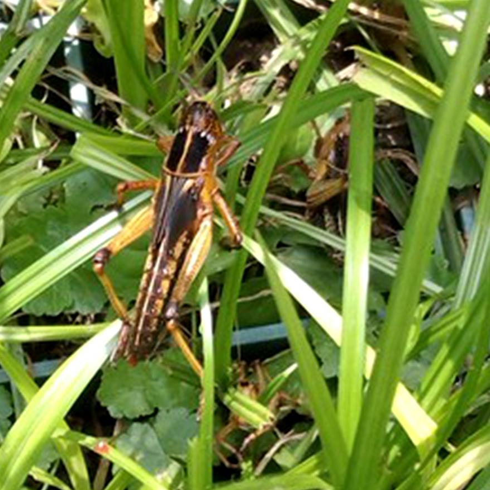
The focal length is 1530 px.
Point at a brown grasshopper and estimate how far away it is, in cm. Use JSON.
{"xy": [174, 231], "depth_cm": 24.2}
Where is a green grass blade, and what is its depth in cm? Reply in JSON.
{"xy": [355, 268], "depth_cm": 22.6}
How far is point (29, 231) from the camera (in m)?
0.252
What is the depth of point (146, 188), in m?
0.246
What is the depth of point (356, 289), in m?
0.223
